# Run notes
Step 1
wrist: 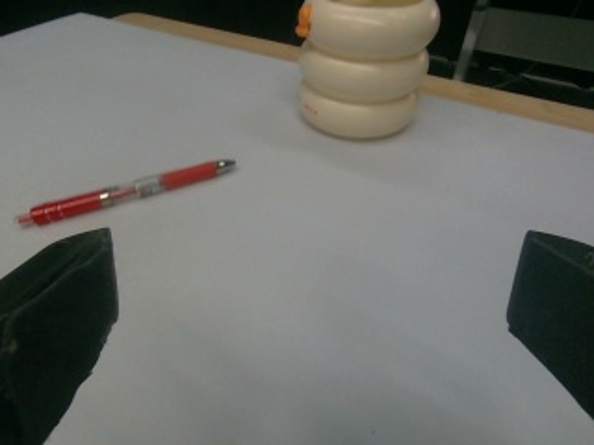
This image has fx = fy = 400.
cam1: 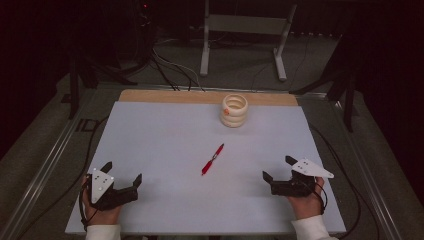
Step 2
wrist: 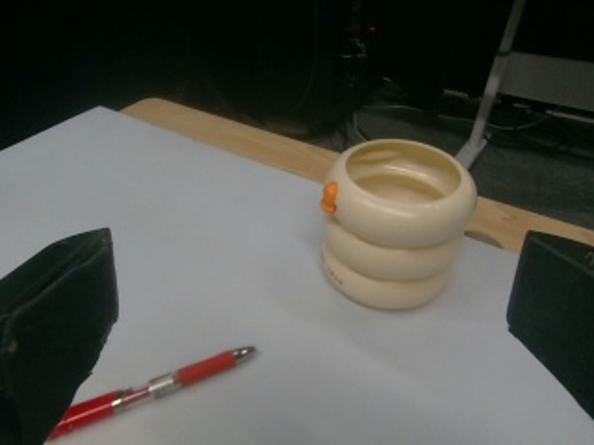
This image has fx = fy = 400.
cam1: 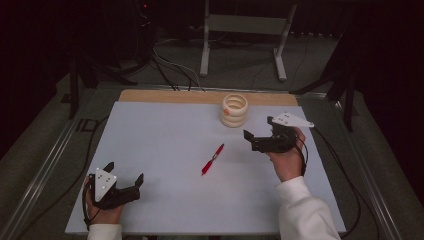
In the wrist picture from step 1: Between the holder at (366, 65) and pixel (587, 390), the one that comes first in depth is pixel (587, 390).
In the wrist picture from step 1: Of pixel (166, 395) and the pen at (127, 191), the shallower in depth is pixel (166, 395).
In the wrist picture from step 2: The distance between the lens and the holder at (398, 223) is 25.6 cm.
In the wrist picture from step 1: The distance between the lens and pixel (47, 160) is 30.4 cm.
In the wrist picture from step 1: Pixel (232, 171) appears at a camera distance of 30.0 cm.
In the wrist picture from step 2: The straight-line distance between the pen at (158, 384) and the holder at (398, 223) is 18.4 cm.
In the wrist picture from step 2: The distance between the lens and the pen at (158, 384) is 25.4 cm.
